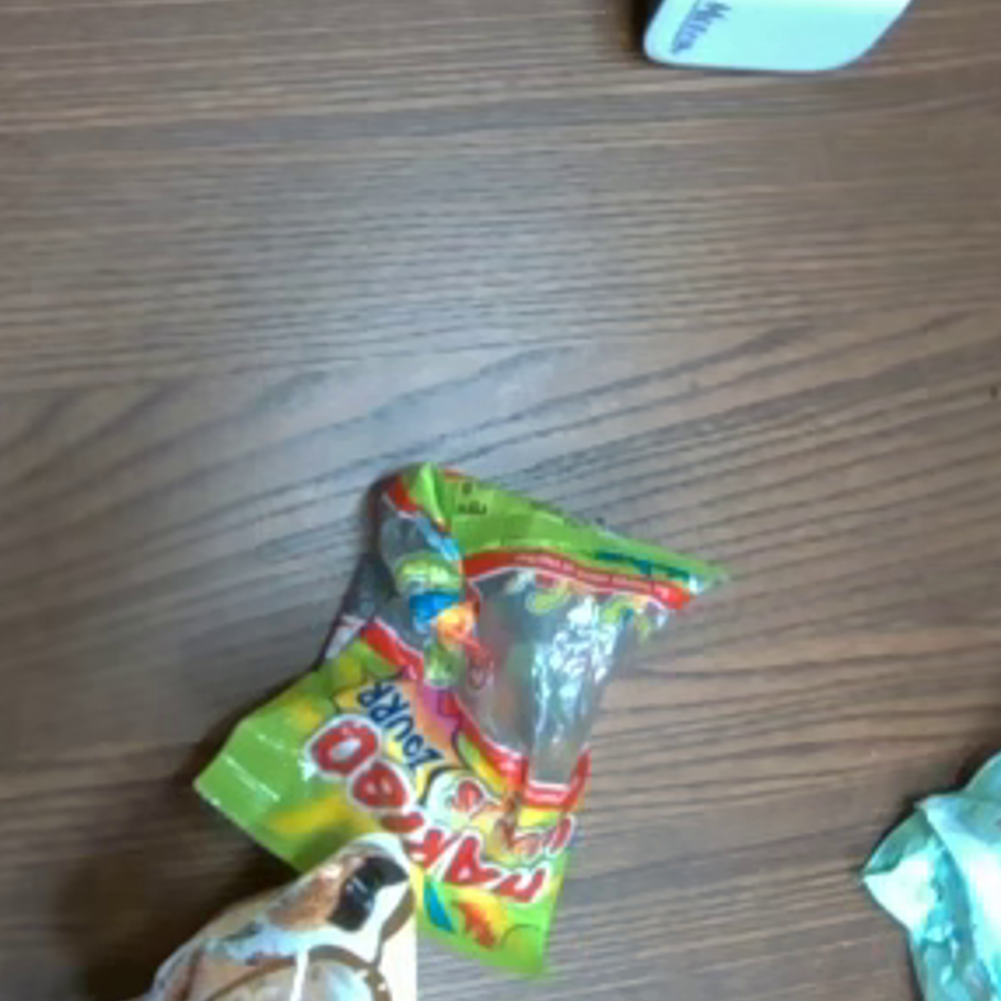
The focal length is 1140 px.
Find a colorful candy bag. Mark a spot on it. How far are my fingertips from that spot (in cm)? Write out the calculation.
Where the fingertips would meet: at (475, 882), depth ≈ 9.5 cm
Colorful candy bag: at (421, 740), depth ≈ 36.7 cm
Ahead = object depth - fingertip depth = 36.7 - 9.5 = 27.2 cm
Right of the fingertips ≈ -2.0 cm
Down from the fingertips ≈ 5.0 cm
Straight-line distance = √(ahead² + right² + down²) = √(27.2² + (-2.0)² + 5.0²) = 27.7 cm
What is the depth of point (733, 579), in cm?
43.3
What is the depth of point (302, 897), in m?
0.348
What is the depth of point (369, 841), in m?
0.364
